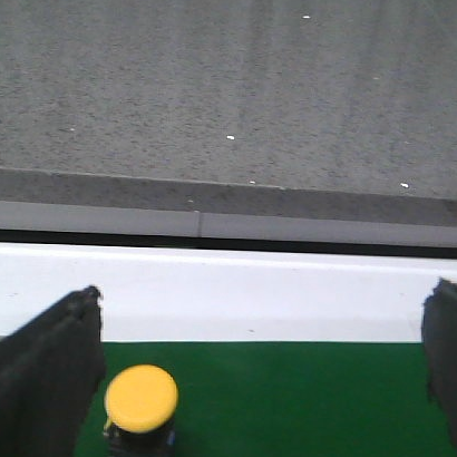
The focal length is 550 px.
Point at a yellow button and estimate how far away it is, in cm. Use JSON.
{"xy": [142, 395], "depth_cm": 28.3}
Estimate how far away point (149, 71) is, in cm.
66.7
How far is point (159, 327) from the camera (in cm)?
49.7
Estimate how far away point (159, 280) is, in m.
0.541
